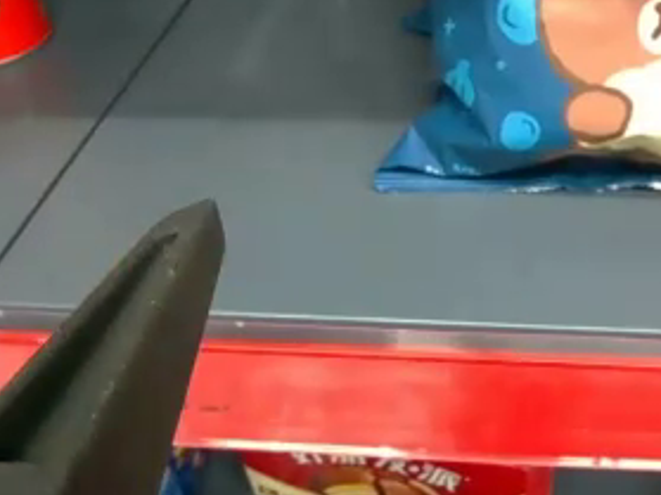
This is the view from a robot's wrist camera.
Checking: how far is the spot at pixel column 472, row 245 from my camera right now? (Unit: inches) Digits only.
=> 11.8
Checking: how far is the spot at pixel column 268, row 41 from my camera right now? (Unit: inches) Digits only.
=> 17.4
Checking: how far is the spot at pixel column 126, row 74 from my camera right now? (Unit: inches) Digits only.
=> 16.8
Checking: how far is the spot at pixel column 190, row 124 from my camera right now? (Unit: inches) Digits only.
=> 15.2
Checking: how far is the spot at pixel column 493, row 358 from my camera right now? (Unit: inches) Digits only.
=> 10.1
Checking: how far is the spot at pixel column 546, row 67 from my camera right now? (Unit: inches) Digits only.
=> 11.1
